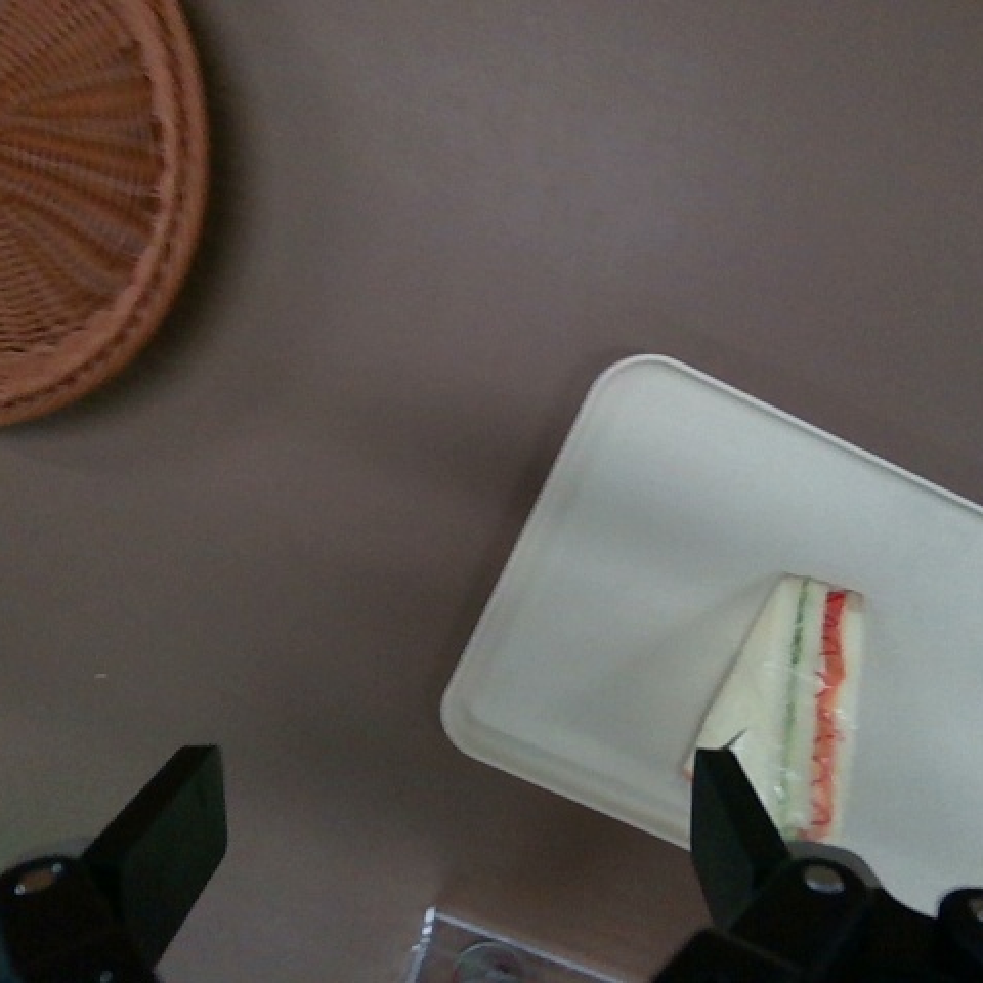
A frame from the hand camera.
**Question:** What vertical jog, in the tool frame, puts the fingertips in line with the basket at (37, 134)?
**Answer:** Up 7.8 inches.

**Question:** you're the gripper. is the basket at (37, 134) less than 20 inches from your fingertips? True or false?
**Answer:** True.

